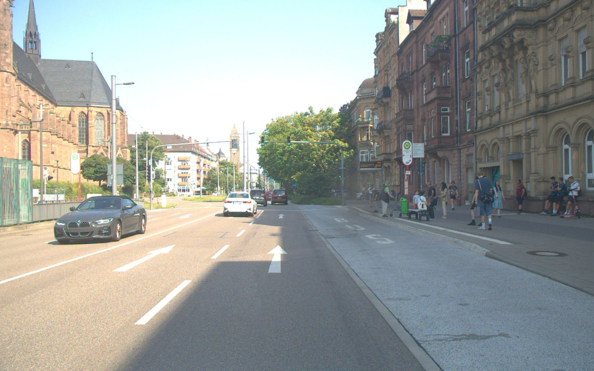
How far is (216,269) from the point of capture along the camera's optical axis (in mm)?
10148

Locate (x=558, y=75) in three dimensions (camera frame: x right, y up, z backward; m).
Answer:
(12.53, 5.02, -24.12)

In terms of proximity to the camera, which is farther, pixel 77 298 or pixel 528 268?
pixel 528 268

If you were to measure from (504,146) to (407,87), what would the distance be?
70.4ft

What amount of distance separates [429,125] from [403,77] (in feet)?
32.9

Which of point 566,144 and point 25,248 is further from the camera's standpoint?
point 566,144

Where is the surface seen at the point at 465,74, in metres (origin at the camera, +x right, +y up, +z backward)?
(12.12, 7.60, -36.38)

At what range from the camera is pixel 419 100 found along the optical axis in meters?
48.2

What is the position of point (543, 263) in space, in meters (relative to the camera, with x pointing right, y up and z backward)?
(4.50, -1.36, -9.23)

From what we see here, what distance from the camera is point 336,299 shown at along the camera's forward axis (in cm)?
720

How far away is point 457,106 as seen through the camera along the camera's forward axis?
123 ft

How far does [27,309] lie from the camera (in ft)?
21.2

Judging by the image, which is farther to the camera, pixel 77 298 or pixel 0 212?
pixel 0 212

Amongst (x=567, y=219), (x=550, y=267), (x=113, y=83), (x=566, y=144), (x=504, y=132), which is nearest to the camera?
(x=550, y=267)

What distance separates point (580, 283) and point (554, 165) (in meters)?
19.2

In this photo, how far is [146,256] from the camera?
12056 mm

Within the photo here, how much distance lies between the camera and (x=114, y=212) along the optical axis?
16.2 m

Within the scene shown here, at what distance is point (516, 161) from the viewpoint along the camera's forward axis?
2806 cm

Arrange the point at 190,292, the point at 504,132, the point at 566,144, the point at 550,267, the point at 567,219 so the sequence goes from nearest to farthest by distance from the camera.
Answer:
the point at 190,292, the point at 550,267, the point at 567,219, the point at 566,144, the point at 504,132

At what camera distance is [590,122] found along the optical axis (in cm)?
2155

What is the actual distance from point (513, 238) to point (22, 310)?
11.1m

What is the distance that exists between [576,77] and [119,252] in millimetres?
20654

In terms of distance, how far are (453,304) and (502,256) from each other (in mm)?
4278
